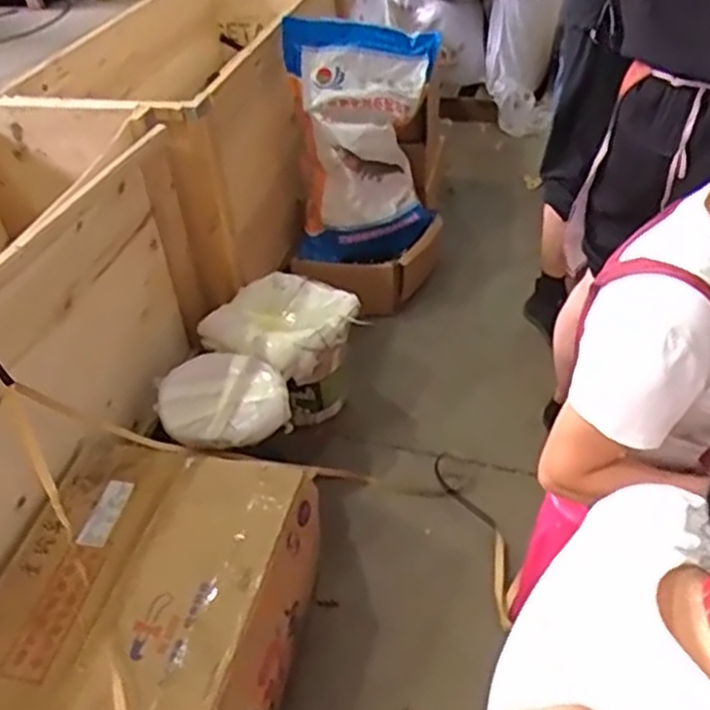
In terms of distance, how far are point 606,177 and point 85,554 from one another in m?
1.14

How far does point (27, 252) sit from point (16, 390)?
23.0 centimetres

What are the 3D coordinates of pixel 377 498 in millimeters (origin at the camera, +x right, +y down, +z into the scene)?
(53, 333, 1756)

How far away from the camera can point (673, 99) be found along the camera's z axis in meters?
1.18

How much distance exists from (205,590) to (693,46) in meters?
1.13

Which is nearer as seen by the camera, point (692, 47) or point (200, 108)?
point (692, 47)

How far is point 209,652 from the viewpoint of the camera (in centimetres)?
117.5

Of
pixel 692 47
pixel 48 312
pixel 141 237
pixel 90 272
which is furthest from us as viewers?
pixel 141 237

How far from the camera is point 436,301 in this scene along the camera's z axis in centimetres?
232.9

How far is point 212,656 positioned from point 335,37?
1.75m

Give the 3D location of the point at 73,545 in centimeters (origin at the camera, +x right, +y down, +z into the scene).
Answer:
(-49.5, 33.4, 132.7)

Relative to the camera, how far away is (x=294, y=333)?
5.747 feet

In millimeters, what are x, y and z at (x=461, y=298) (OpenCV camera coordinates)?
(330, -176, 2342)

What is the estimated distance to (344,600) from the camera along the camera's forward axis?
151.7 centimetres

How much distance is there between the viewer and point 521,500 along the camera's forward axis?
1.71 metres

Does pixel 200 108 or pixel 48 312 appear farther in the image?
pixel 200 108

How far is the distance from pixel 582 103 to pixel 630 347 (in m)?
1.12

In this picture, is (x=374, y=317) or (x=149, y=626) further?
(x=374, y=317)

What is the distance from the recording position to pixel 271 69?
2045 millimetres

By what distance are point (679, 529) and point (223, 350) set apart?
1.29m

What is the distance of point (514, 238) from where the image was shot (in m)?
2.53

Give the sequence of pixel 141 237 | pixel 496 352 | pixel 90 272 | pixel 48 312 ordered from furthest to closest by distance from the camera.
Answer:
1. pixel 496 352
2. pixel 141 237
3. pixel 90 272
4. pixel 48 312

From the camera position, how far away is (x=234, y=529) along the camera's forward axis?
1.32 meters
